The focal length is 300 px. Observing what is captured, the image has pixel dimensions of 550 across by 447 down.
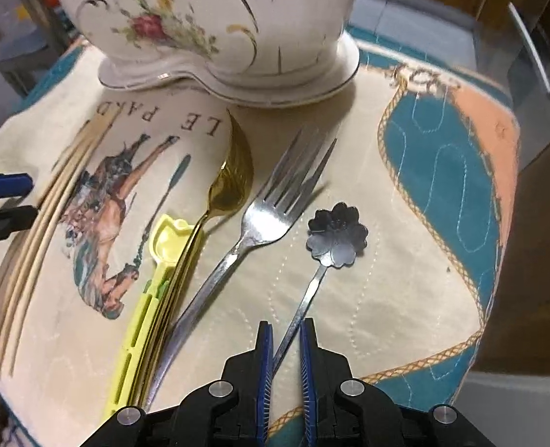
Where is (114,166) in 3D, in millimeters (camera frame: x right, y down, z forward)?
(-99, -37, 165)

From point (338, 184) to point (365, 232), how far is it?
2.8 cm

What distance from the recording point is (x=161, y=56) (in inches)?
6.04

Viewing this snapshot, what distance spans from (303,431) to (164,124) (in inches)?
7.25

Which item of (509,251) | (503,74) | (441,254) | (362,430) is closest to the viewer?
(362,430)

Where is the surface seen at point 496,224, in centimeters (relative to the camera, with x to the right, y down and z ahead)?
(12.2, -0.3, 13.4)

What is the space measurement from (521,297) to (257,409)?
1.717 ft

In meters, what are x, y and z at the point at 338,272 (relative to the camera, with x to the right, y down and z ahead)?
(0.028, 0.021, 0.131)

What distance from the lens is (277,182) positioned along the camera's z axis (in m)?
0.151

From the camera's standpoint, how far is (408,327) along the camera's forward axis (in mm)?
118

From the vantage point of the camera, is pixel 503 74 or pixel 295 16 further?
pixel 503 74

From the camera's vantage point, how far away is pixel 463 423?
0.053 metres

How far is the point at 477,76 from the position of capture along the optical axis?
0.200 meters

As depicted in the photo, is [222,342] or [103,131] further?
[103,131]

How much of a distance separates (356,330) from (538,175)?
56.5cm

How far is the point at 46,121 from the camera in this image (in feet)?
0.638

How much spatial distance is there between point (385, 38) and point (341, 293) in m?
0.199

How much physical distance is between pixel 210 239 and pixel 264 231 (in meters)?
0.026

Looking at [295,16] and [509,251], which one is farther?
[509,251]

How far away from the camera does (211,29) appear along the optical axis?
0.110 m

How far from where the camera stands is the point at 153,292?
12.7 centimetres

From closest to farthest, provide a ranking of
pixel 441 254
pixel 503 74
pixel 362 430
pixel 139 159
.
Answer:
pixel 362 430
pixel 441 254
pixel 139 159
pixel 503 74

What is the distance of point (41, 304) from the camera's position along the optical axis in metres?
0.134
